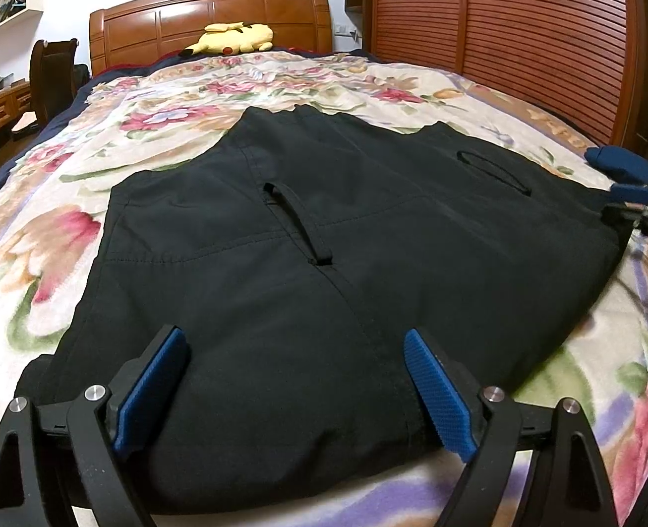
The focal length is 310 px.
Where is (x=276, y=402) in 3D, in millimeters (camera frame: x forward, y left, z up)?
(96, 15, -47)

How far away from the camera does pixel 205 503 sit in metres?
0.070

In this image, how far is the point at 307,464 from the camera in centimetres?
8.3

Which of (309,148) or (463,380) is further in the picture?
(309,148)

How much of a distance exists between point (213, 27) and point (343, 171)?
1503 millimetres

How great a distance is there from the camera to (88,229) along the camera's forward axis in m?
0.211

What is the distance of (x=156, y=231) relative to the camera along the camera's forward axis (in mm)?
171

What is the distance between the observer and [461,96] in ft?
2.008

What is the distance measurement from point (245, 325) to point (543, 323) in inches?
5.76

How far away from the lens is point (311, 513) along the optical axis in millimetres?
86

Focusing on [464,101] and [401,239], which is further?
[464,101]

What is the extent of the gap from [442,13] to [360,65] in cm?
42.9

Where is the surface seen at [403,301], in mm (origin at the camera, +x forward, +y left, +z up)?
(131, -35, -17)

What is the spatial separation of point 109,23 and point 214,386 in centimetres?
184.8

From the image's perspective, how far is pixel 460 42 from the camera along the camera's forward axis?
0.823 meters

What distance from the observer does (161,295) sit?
137mm

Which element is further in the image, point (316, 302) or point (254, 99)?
point (254, 99)

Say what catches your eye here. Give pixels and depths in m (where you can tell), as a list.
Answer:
- bed (29,235)
- black garment (302,274): 0.144 m
- headboard (208,17): 1.118 m
- yellow plush toy (230,39): 1.106 m
